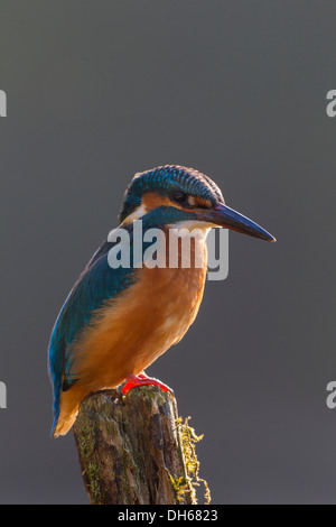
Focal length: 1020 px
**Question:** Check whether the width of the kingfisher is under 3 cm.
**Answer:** No.

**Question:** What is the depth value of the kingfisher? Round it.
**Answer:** ~43 cm.

